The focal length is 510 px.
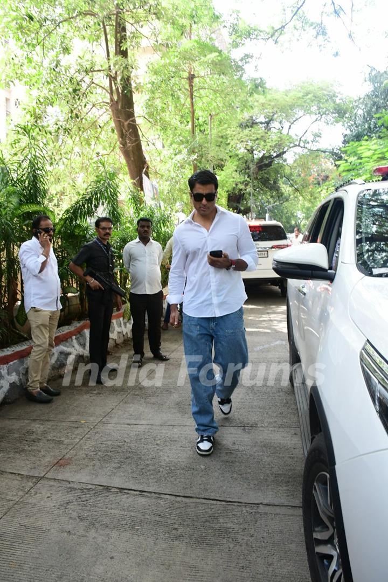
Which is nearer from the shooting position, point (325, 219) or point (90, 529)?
point (90, 529)

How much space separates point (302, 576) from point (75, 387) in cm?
382

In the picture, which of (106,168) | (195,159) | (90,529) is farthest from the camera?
(195,159)

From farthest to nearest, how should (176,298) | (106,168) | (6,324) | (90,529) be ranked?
(106,168)
(6,324)
(176,298)
(90,529)

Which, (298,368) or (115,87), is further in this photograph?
(115,87)

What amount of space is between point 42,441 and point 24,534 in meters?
1.36

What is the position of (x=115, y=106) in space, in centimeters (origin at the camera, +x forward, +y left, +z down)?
(1200, 186, -437)

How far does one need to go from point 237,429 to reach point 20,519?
6.29 feet

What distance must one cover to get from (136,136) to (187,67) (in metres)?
5.12

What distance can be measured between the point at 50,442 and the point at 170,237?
6.46 metres

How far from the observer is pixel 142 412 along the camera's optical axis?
4832 mm

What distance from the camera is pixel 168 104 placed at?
15352 mm

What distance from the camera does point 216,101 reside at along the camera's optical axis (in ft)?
56.2

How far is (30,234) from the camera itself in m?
5.95

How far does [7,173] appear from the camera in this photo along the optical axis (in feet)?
19.7

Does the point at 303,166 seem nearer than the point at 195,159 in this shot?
No

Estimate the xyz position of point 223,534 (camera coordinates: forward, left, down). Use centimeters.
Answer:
(281, -16, 135)

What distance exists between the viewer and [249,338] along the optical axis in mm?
8008

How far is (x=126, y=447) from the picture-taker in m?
4.02

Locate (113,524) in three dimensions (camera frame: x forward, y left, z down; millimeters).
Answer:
(2959, 471, 1363)

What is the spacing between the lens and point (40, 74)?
12180 millimetres

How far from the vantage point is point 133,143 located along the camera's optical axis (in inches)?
470

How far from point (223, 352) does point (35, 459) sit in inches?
65.4
